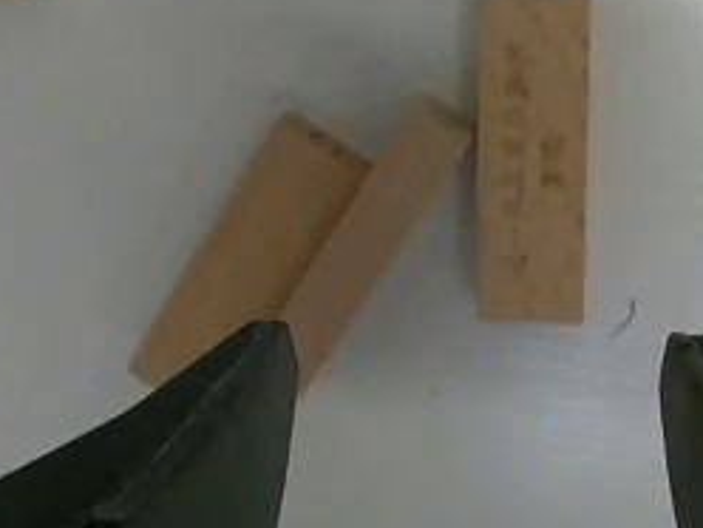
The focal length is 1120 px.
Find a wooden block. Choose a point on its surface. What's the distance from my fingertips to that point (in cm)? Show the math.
Where the fingertips would meet: at (467, 363), depth: about 14.9 cm
Wooden block: at (534, 29), depth: about 23.9 cm
Forward = object depth - fingertip depth = 23.9 - 14.9 = 9.0 cm
Right of the fingertips: about 1.3 cm
Down from the fingertips: about -5.8 cm
Straight-line distance = sqrt(forward^2 + right^2 + down^2) = sqrt(9.0^2 + 1.3^2 + (-5.8)^2) = 10.8 cm
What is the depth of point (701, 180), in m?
0.257
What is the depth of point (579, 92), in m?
0.241
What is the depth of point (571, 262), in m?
0.251
